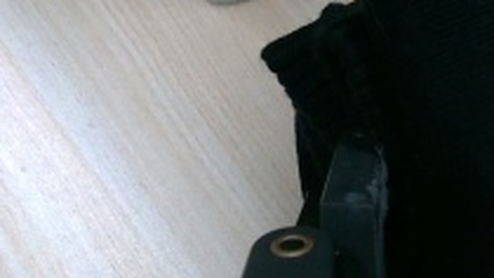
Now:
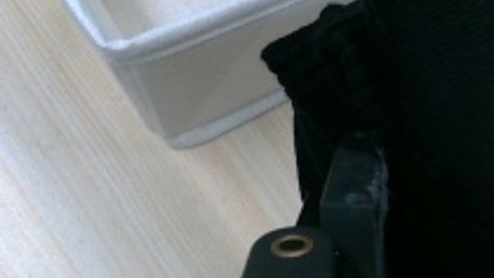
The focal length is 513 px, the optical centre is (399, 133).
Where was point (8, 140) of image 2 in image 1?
out of view
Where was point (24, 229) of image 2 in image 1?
[14, 107]
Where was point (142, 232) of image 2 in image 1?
[174, 114]
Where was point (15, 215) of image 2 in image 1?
[1, 87]
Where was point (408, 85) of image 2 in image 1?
on the gripper
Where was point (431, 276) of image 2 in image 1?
on the gripper
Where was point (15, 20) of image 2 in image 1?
out of view
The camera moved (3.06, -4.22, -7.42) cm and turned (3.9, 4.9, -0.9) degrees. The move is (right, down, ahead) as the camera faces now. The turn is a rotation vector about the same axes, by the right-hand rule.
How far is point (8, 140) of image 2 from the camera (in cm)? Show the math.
Same point in image 1: out of view, so can't triangulate
Depth by eye ≈ 23.1 cm
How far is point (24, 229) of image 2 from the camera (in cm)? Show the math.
Same point in image 1: (14, 107)
Lens distortion: small
Without the rotation = (14, 107) rotated by (-3.9, -4.9, 0.9) degrees = (-59, 135)
Shift in y = 135 - 229 = -94 px
Pixels from centre = 135 - 133 = 2 px
Depth = (focal length × move down - pixels from centre × move ahead) / shift = (513 × (-4.22) - 2 × (-7.42)) / (-94) = (-2164.86 - (-14.84)) / (-94) = -2150.02 / (-94) = 22.9 cm
